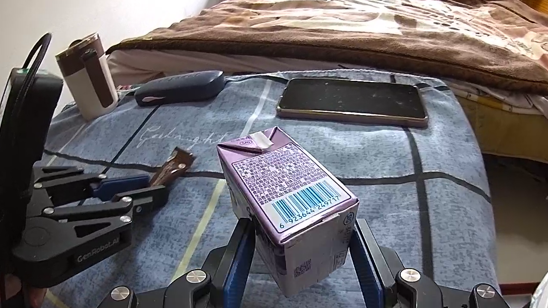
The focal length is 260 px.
**Question:** Let's figure out how wide the carton is. (Unit: cm) Round it.
**Answer:** Somewhere near 4 centimeters.

**Question:** Need the carton's length. (Unit: cm) Round it.
**Answer:** I'd put the carton at 8 centimeters.

